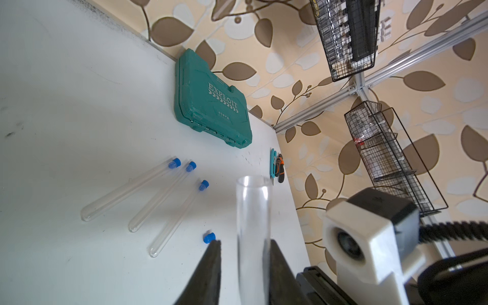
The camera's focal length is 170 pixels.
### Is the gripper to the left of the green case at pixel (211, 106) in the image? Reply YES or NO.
NO

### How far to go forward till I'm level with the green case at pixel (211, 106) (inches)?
14.0

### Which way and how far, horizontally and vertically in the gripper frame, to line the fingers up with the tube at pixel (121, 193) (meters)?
left: 0.181 / down: 0.076

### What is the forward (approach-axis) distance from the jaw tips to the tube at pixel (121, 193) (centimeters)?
13.7

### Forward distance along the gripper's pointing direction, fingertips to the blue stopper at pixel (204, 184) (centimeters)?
23.7

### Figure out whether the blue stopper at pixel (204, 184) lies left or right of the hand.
left

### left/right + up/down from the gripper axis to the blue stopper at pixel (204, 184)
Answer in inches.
left: 3.3 / down: 5.4

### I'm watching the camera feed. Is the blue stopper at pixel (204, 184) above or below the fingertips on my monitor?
above

